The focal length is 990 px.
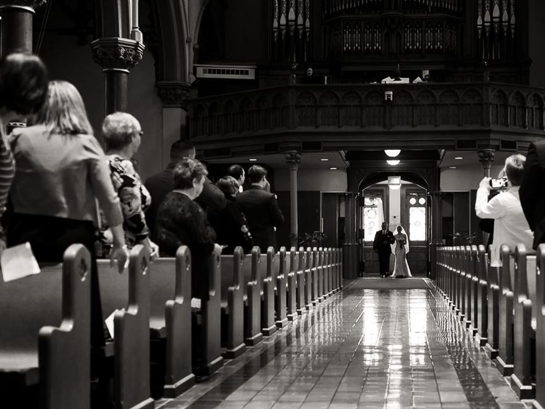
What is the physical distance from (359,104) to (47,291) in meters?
16.5

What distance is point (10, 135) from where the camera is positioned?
4.45 m

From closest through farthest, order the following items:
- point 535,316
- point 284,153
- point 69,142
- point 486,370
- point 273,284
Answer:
point 69,142
point 535,316
point 486,370
point 273,284
point 284,153

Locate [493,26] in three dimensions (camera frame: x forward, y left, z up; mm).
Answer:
(22634, -5085, 4091)

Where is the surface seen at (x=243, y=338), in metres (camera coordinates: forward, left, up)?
(8.33, 0.24, -1.13)

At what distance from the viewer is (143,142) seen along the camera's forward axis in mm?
22769

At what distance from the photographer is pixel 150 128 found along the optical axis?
23114 mm

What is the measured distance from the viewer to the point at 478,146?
19683mm

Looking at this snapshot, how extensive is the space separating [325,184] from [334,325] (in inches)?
543

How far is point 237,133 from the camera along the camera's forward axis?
20.9 meters

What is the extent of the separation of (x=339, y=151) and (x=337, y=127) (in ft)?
4.72

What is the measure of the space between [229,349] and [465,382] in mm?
1997

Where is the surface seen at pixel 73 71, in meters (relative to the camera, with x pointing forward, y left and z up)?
(23.89, 4.76, 3.18)

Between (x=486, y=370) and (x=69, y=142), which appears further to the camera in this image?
(x=486, y=370)

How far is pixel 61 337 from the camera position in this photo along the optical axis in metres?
3.92

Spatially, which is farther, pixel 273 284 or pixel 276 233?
pixel 276 233

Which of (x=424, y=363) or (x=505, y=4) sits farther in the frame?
(x=505, y=4)

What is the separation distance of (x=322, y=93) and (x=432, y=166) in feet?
16.2

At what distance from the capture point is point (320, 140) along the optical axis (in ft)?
66.5

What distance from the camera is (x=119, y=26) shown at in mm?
16555

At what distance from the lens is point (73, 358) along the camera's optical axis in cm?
408

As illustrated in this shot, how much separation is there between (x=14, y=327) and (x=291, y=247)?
14.0 m

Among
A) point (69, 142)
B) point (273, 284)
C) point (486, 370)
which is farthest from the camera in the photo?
point (273, 284)
